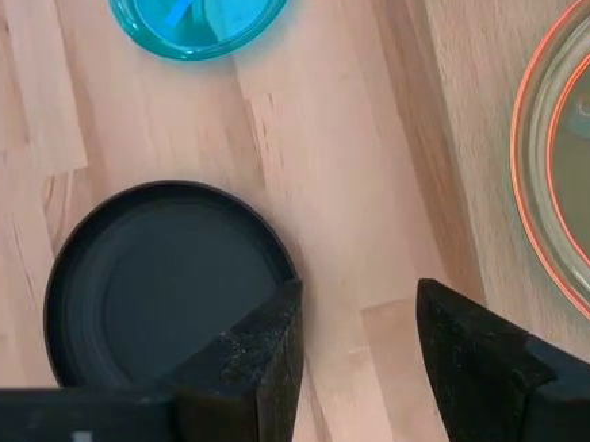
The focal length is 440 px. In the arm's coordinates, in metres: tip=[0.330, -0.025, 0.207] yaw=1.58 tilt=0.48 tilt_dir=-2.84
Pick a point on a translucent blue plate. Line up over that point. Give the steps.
Translucent blue plate: at (190, 15)
Where the gripper would land: (382, 277)
Gap right in the picture ≈ -0.148 m
Gap up in the picture ≈ 0.206 m
Picture right, in the arm's axes = (cos(yaw), sin(yaw)) = (cos(1.58), sin(1.58)) = (-0.009, 1.000)
Picture up, in the arm's axes = (-sin(yaw), cos(yaw)) = (-1.000, -0.009)
Move = gap right × picture right + gap up × picture up = -0.148 × (-0.009, 1.000) + 0.206 × (-1.000, -0.009) = (-0.205, -0.150) m
Target = tip + move = (0.330, -0.025) + (-0.205, -0.150) = (0.125, -0.175) m
Distance to move = √((-0.205)² + (-0.150)²) = 0.254 m
Already lined up (within 0.02 m)? 0.254 ≥ 0.02, so no
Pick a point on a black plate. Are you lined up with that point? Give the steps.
Black plate: at (172, 260)
Where the gripper would land: (382, 277)
Gap right in the picture ≈ -0.159 m
Gap up in the picture ≈ 0.012 m
Picture right, in the arm's axes = (cos(yaw), sin(yaw)) = (cos(1.58), sin(1.58)) = (-0.009, 1.000)
Picture up, in the arm's axes = (-sin(yaw), cos(yaw)) = (-1.000, -0.009)
Move = gap right × picture right + gap up × picture up = -0.159 × (-0.009, 1.000) + 0.012 × (-1.000, -0.009) = (-0.011, -0.159) m
Target = tip + move = (0.330, -0.025) + (-0.011, -0.159) = (0.319, -0.184) m
Distance to move = √((-0.011)² + (-0.159)²) = 0.159 m
Lined up (within 0.02 m)? 0.159 ≥ 0.02, so no
